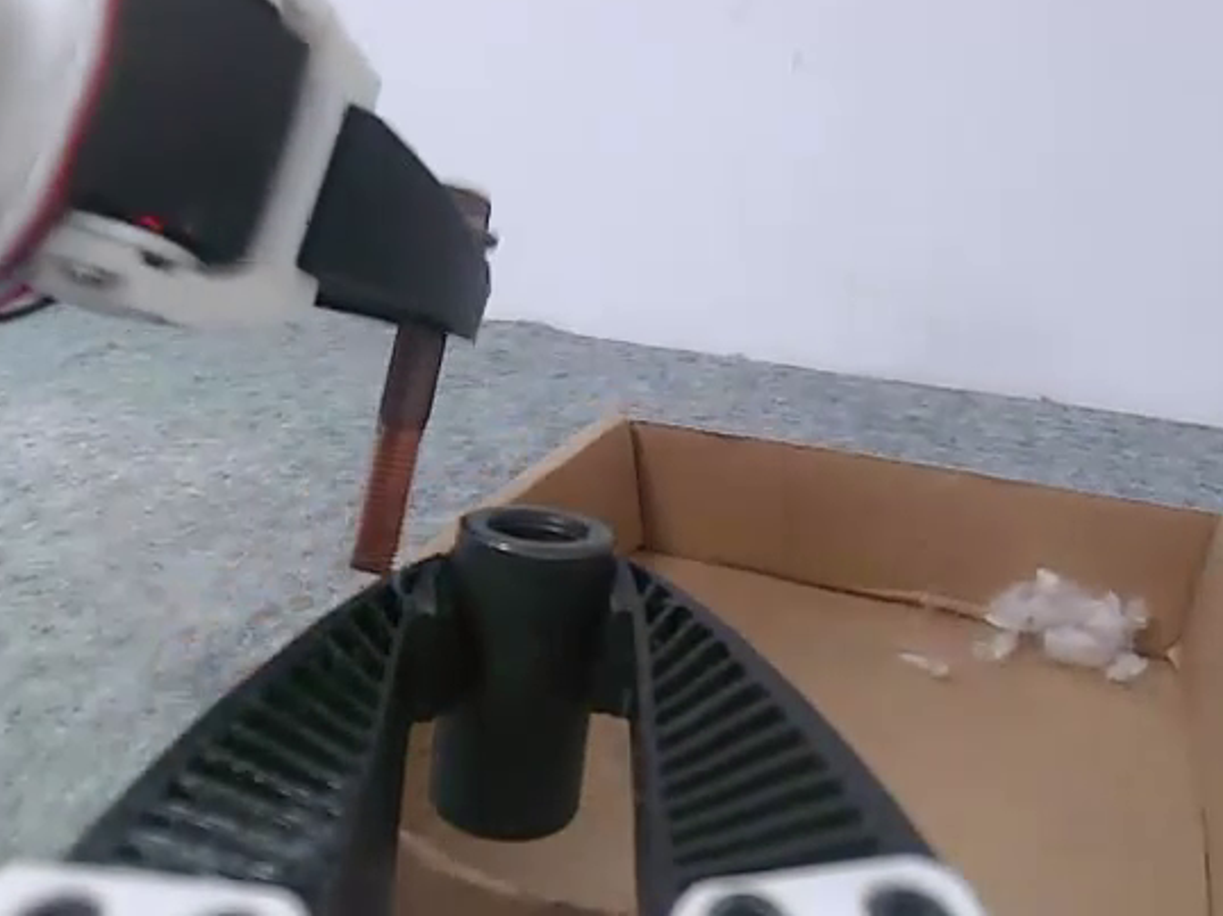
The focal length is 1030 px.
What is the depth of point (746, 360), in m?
0.435
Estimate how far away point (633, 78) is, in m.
0.413
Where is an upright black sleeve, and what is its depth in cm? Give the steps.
Location: (514, 678)
Opposite edges: (499, 840), (539, 506)
Apparent size = √((539 - 499)² + (840 - 506)²) = 336 px
Actual size ≈ 3.7 cm
Depth = focal length × actual size / apparent size = 1030 × 3.7 / 336 = 11.3 cm
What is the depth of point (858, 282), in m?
0.405
